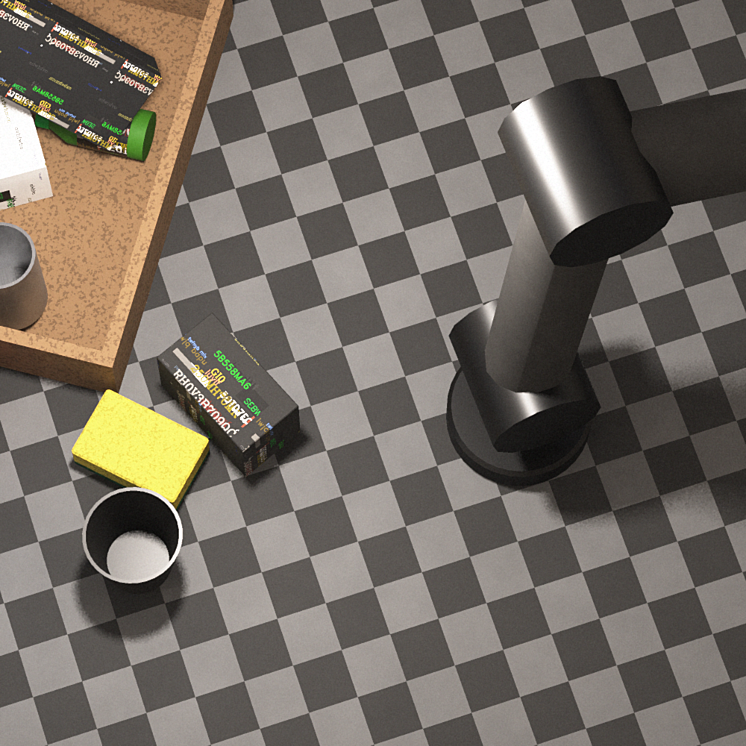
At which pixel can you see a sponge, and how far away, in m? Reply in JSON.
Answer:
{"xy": [140, 448], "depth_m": 3.033}

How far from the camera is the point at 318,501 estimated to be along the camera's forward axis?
3.050 metres

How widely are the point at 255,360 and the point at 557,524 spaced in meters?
0.313

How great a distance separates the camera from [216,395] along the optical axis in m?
3.007

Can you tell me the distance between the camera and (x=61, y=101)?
3.052 m

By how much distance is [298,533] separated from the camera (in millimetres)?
3040

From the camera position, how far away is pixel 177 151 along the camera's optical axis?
3086 mm

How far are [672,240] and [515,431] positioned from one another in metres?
0.319

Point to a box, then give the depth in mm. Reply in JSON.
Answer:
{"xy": [229, 394], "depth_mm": 3007}

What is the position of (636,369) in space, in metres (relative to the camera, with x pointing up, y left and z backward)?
(0.003, -0.244, -3.094)

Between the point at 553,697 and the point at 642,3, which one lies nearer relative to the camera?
the point at 553,697

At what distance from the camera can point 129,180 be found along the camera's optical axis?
3.155 metres

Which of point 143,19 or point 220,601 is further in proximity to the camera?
point 143,19

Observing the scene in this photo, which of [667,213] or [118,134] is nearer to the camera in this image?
[667,213]

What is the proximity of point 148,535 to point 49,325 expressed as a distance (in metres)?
0.225

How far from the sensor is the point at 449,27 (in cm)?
321.3

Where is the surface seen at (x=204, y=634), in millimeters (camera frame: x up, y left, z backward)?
(-235, 151, -3007)

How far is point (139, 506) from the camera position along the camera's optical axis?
9.831 feet

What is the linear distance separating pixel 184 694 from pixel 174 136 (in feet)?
1.691
